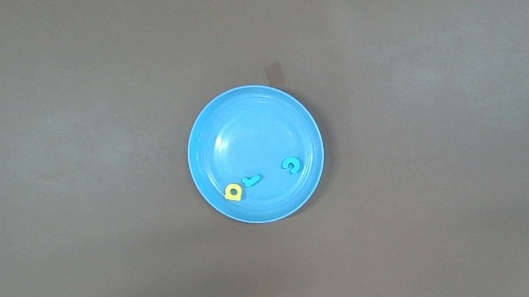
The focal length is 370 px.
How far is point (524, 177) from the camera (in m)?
0.531
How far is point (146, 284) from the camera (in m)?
0.597
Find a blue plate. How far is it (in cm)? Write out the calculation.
Location: (255, 153)
Edges: (255, 85), (255, 222)
Size in the image = 222 - 85 = 137 px
Actual size: about 19.7 cm
Depth = focal length * actual size / size in the image = 370 * 19.7 / 137 = 53.2 cm
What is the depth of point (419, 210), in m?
0.549
